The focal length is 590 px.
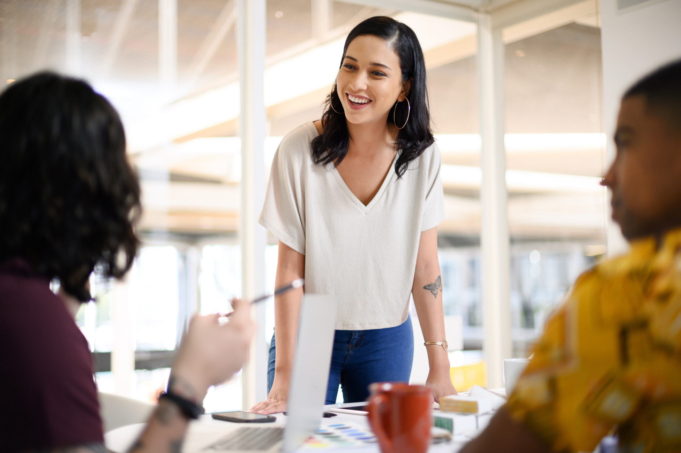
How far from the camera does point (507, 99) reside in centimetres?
425

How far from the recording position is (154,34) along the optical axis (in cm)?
325

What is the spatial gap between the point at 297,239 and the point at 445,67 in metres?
2.86

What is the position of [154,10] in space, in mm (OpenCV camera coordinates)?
(-1028, -1198, 3246)

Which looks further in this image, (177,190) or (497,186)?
(497,186)

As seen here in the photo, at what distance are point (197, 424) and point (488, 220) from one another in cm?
343

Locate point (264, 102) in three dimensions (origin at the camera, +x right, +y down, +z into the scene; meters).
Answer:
(-0.45, -0.74, 3.48)

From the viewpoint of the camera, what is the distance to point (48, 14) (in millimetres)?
2920

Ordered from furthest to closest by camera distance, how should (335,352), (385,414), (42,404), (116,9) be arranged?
1. (116,9)
2. (335,352)
3. (385,414)
4. (42,404)

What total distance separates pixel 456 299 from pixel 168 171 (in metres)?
2.20

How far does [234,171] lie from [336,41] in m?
1.06

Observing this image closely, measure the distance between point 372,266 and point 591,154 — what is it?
8.47 ft

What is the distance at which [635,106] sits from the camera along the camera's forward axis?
2.15 feet

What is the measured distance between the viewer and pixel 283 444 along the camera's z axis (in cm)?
92

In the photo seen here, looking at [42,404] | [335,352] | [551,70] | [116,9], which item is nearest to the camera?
[42,404]

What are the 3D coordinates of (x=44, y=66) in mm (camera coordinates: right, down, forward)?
(-1476, -801, 2924)

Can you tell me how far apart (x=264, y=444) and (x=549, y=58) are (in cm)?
367

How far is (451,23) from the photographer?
4215 mm

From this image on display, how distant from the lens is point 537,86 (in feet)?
13.3

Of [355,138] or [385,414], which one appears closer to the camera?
[385,414]

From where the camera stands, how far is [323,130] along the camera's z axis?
72.5 inches

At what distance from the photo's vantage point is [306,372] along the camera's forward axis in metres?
0.95

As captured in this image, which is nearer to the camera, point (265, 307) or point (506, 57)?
point (265, 307)
